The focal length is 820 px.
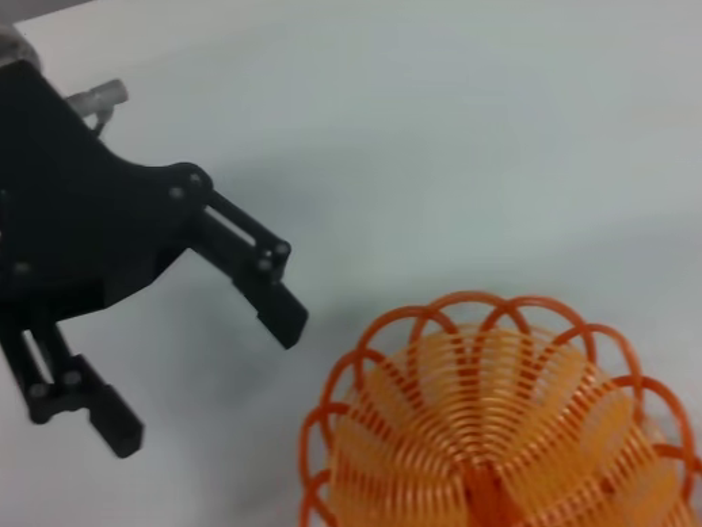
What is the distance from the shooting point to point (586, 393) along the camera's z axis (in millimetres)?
285

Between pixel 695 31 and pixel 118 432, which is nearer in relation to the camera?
pixel 118 432

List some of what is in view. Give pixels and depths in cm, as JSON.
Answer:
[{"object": "basket", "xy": [411, 394], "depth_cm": 30.8}]

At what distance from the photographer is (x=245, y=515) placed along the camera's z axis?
0.314m

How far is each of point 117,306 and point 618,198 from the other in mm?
250

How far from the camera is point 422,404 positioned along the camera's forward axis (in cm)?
30.8

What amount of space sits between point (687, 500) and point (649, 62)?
29.3 centimetres

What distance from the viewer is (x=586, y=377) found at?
0.938 feet

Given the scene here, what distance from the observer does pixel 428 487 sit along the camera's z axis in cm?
29.2

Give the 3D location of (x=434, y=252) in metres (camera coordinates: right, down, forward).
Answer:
(0.040, -0.005, 0.391)

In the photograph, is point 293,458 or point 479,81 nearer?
point 293,458

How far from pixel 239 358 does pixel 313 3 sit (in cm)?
31.6

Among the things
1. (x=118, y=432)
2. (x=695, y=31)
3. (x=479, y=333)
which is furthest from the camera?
(x=695, y=31)

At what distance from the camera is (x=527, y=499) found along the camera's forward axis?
284mm

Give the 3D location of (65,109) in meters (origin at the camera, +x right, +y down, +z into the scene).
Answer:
(-0.098, -0.053, 0.290)

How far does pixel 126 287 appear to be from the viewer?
0.920ft

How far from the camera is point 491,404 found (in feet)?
1.004

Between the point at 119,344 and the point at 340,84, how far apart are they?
21.6cm
